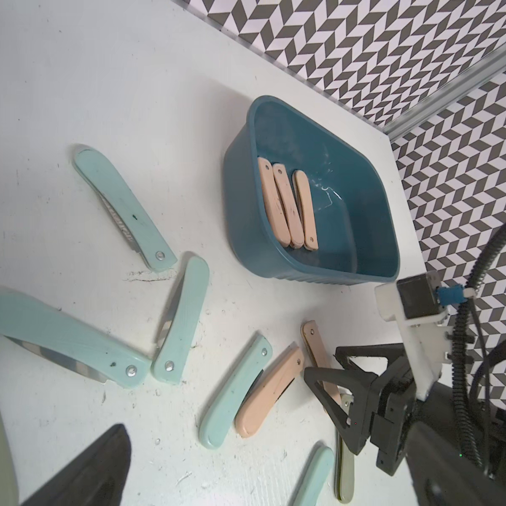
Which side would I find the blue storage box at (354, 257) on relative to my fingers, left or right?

right

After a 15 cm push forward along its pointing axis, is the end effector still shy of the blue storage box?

yes

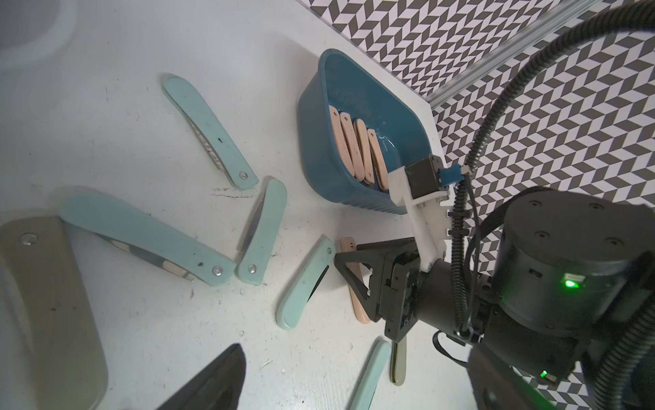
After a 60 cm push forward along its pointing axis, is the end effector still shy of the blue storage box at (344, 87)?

no

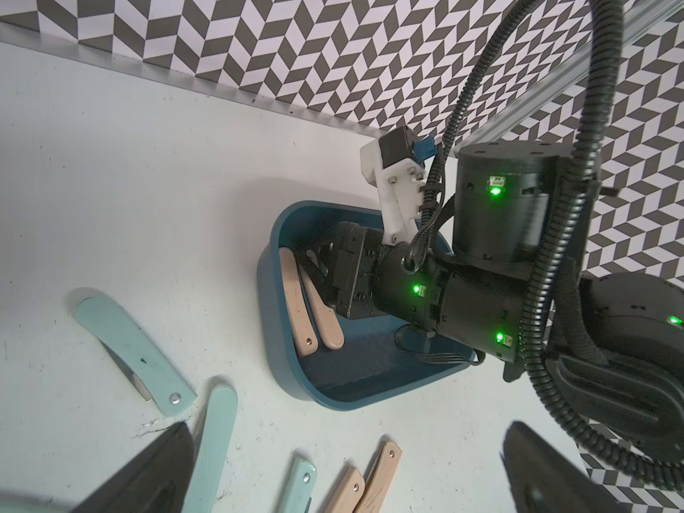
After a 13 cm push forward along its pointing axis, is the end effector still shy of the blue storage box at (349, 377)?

yes

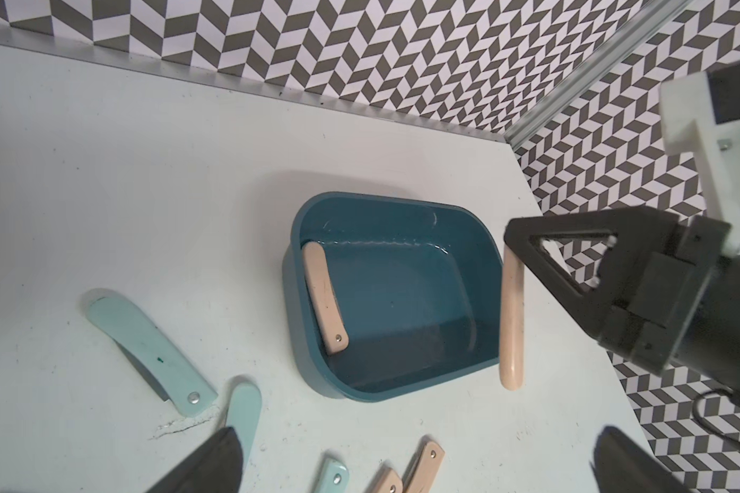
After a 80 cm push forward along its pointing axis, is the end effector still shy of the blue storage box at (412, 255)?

no

